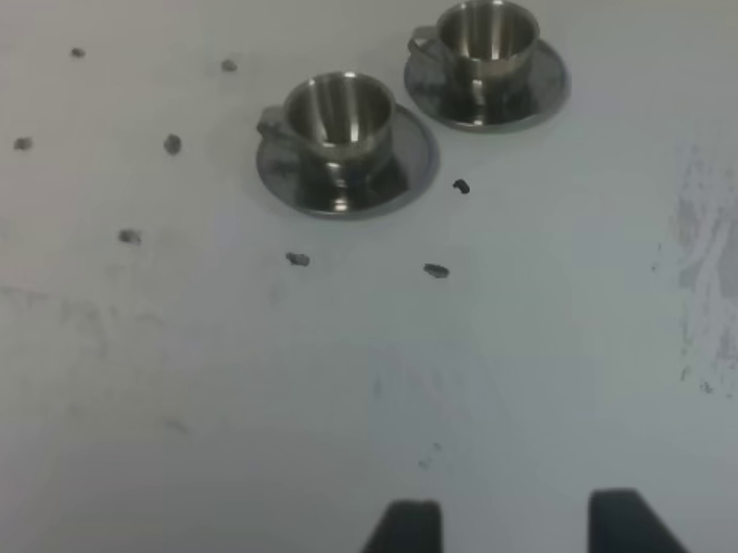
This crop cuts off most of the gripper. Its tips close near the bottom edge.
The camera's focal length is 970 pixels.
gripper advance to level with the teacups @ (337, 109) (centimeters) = 42
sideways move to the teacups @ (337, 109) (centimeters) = left by 6
